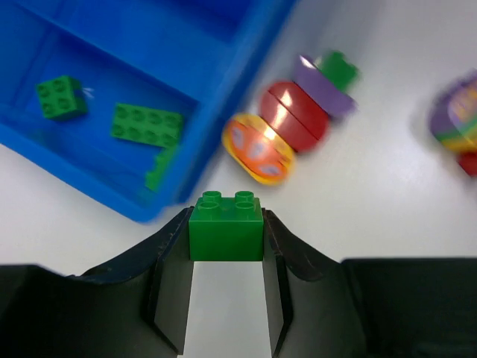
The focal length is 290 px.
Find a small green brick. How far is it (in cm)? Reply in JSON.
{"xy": [60, 95], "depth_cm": 25.4}
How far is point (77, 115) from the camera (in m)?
0.270
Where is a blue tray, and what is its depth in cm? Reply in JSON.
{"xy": [186, 57], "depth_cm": 26.3}
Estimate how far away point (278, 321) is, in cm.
8.0
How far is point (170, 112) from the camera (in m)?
0.258
